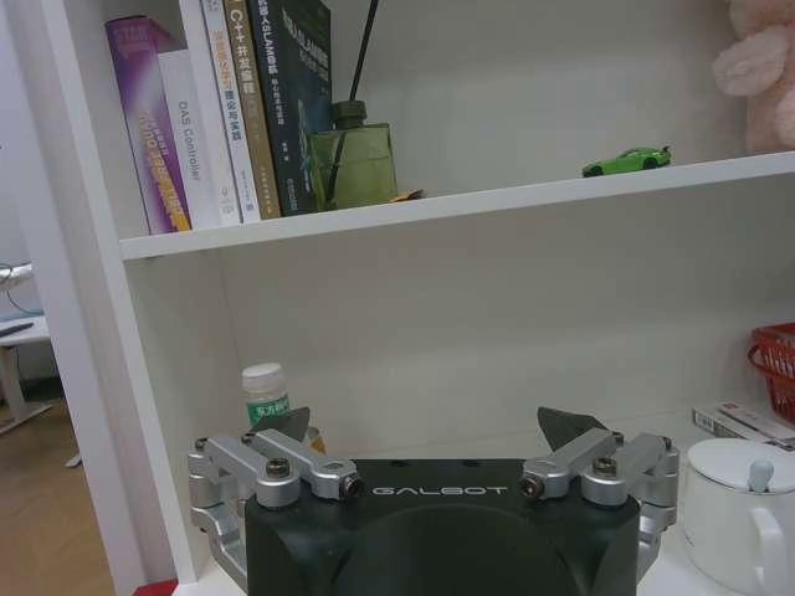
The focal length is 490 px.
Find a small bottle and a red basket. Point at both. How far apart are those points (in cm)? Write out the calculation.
Small bottle: pixel (263, 379), depth: about 47.3 cm
Red basket: pixel (772, 354), depth: about 62.6 cm
Offset across the image: about 61.3 cm
Depth offset = 62.6 - 47.3 = 15.3 cm
Straight-line distance = sqrt(offset across the image^2 + depth offset^2) = sqrt(61.3^2 + 15.3^2) = 63.2 cm
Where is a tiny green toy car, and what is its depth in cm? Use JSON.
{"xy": [641, 158], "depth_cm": 47.1}
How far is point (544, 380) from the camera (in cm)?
70.6
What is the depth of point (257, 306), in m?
0.683
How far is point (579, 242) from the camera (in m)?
0.672
